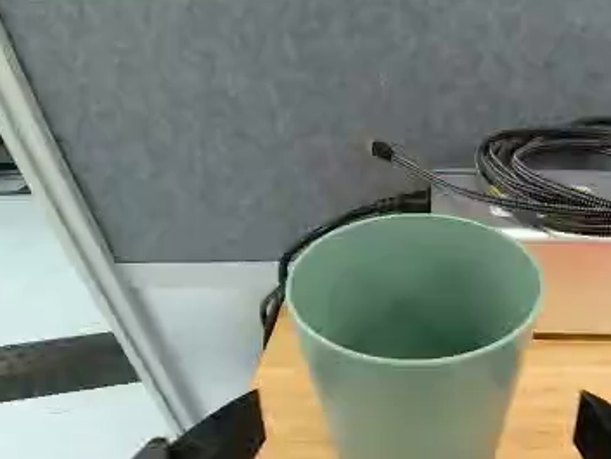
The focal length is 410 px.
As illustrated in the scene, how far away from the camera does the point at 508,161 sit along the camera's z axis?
1.198 feet

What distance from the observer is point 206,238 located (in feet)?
1.896

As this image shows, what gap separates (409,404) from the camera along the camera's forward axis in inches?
4.29

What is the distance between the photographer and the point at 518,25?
39.2cm

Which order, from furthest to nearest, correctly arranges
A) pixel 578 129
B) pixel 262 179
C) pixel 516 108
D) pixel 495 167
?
1. pixel 262 179
2. pixel 516 108
3. pixel 578 129
4. pixel 495 167

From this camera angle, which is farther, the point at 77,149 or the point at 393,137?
the point at 77,149

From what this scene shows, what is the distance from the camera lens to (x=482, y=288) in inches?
6.52

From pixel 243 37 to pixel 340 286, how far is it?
352 mm

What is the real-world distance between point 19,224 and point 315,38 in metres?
2.453

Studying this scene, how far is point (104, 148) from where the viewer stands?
0.547m

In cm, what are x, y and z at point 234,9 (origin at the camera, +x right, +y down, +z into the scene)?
(-5.7, -19.5, 45.1)

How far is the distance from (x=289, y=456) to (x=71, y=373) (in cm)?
138.2

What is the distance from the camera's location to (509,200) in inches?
10.99

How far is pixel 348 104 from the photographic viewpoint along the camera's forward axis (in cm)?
46.3

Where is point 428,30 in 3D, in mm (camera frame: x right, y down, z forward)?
(117, -186, 415)

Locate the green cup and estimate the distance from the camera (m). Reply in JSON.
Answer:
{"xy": [414, 400], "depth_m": 0.108}

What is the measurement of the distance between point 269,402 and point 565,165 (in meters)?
0.370

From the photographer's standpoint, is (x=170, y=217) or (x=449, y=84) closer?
(x=449, y=84)
